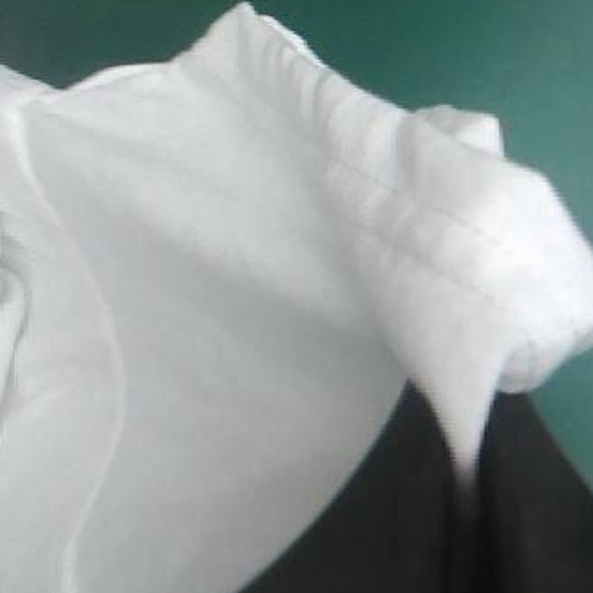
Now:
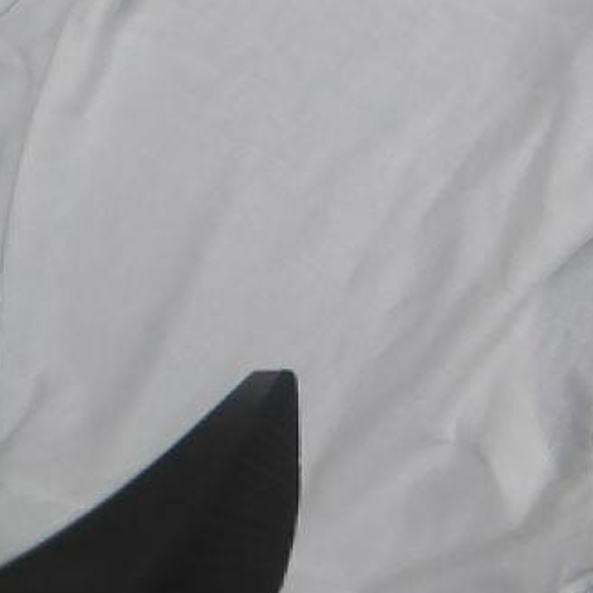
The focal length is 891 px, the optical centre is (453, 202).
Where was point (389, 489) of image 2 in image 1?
out of view
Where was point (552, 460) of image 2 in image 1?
out of view
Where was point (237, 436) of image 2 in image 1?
on the gripper
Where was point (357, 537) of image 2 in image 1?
out of view
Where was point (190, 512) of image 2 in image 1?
on the gripper
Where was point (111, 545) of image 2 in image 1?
on the gripper
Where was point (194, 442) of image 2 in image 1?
on the gripper
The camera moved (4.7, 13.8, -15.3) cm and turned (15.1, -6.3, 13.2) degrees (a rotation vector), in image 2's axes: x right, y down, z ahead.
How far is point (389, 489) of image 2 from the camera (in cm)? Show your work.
In image 1: out of view, so can't triangulate
Estimated depth ≈ 36.3 cm
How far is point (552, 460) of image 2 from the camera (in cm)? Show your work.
In image 1: out of view, so can't triangulate
Estimated depth ≈ 35.4 cm
